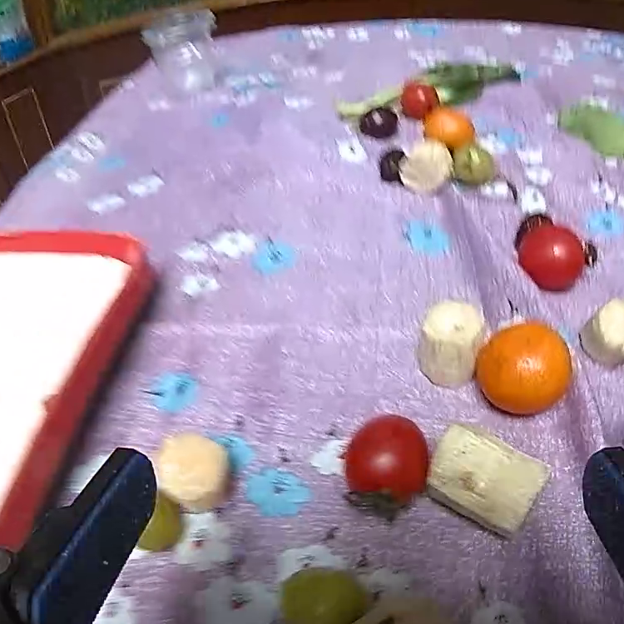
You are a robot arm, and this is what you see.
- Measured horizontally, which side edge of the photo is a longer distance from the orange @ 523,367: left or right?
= left
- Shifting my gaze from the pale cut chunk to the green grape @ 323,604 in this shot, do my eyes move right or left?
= left
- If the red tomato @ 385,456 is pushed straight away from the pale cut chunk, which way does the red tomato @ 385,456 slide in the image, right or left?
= left
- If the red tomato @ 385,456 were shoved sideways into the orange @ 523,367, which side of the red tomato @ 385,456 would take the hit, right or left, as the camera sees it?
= right
